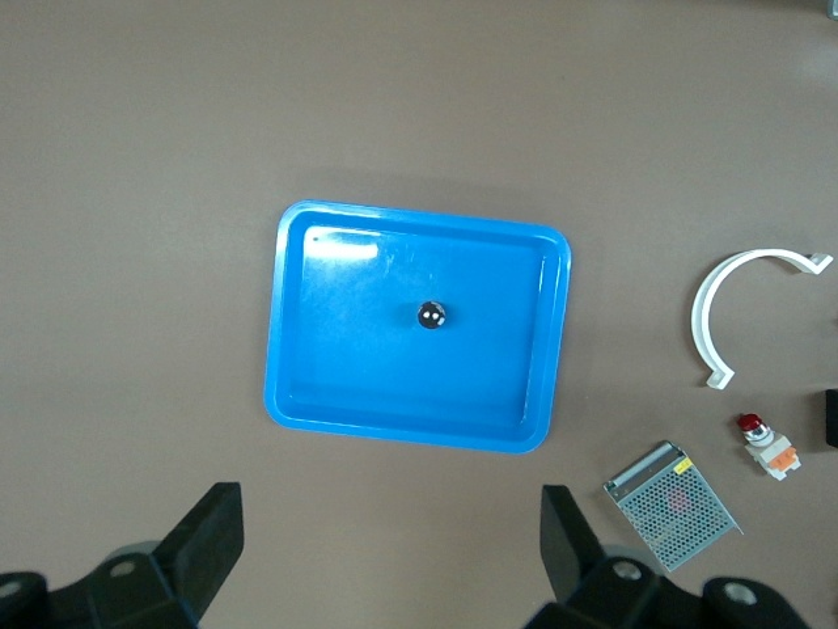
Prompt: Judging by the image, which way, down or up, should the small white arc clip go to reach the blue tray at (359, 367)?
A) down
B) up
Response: A

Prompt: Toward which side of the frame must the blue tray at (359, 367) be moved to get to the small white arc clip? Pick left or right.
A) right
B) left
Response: A

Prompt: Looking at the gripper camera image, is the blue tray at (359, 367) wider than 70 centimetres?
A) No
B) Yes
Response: A

